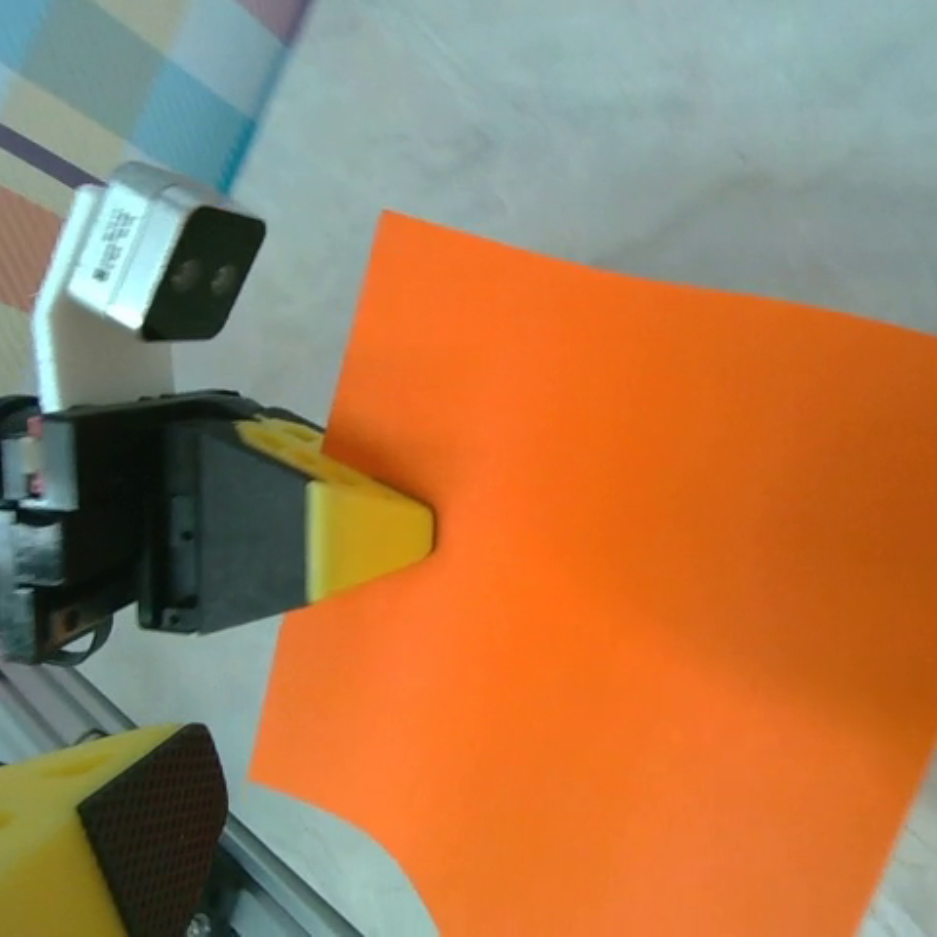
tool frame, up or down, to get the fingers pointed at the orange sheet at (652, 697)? down
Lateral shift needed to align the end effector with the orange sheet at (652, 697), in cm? 1.7 cm right
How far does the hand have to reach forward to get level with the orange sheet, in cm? 8.8 cm
